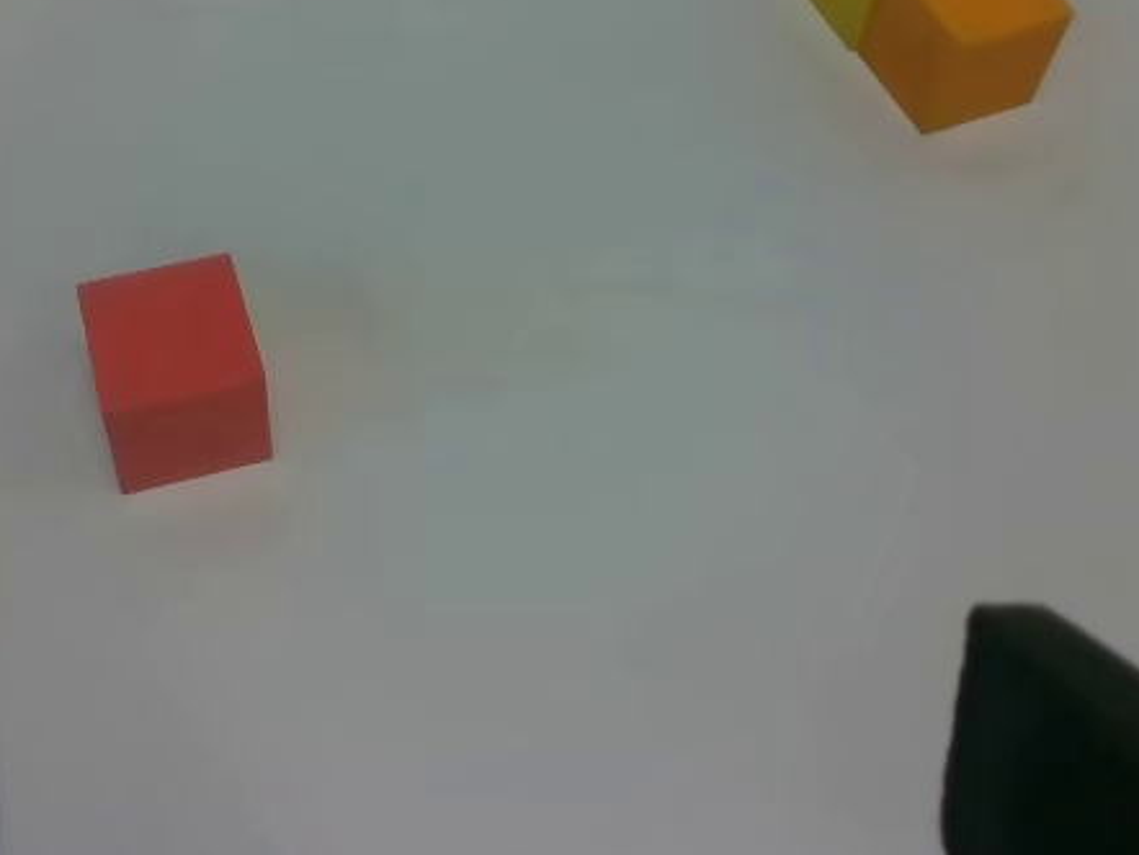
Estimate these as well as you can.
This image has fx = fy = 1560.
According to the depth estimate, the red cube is 0.38 meters from the camera.
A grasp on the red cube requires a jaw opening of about 0.04 meters.
